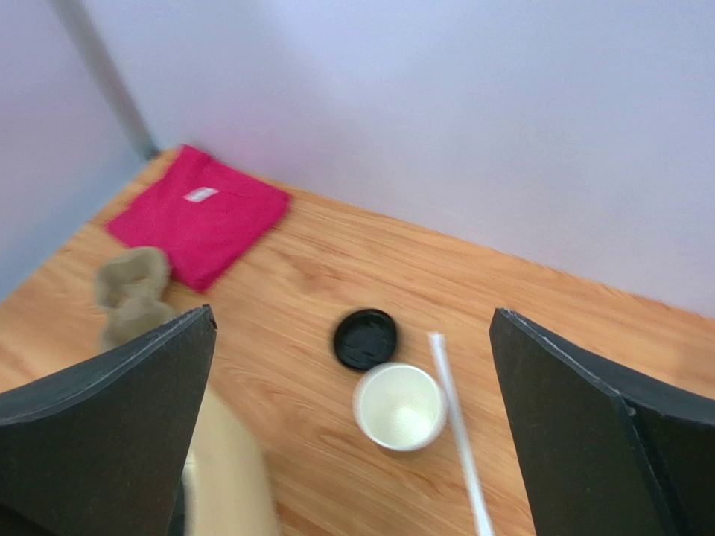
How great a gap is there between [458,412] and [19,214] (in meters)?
0.761

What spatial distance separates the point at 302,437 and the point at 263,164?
1.526ft

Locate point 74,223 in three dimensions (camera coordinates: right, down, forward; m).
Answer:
(-0.521, -0.082, 0.873)

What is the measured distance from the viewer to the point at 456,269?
27.12 inches

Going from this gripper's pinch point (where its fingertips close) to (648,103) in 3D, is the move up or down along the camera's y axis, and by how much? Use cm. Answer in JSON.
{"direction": "up", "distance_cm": 17.1}

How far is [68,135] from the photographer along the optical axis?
0.816 m

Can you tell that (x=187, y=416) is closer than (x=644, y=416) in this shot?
No

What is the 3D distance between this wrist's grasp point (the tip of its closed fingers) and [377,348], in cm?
47.8

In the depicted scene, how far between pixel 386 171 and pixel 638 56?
34.1cm

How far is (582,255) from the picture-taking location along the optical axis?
0.631 metres

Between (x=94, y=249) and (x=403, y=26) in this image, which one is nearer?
(x=403, y=26)

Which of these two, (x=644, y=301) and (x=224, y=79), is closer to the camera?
(x=644, y=301)

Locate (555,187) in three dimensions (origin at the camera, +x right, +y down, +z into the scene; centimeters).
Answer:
(23.5, -9.6, 57.1)

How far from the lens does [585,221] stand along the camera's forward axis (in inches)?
23.15

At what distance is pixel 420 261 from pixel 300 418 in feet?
0.916

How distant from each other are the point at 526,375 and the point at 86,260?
80.8cm

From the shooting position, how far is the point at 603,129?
1.601 ft

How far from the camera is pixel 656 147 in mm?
475

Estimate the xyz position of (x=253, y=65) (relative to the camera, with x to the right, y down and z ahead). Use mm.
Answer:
(-142, -278, 653)

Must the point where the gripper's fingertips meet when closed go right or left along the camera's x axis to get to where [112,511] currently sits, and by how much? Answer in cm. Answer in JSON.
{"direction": "left", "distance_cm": 4.4}

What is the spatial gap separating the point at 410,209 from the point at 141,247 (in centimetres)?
40.9

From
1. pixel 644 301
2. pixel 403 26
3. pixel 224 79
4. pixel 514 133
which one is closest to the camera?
pixel 403 26

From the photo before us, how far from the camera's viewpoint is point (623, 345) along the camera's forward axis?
597 millimetres

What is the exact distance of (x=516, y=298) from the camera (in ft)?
2.138

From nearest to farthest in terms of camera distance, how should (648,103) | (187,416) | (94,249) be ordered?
(187,416) → (648,103) → (94,249)

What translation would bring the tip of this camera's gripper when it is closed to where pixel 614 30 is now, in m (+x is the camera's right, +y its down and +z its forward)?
(0.225, -0.223, 0.264)

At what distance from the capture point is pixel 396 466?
0.536m
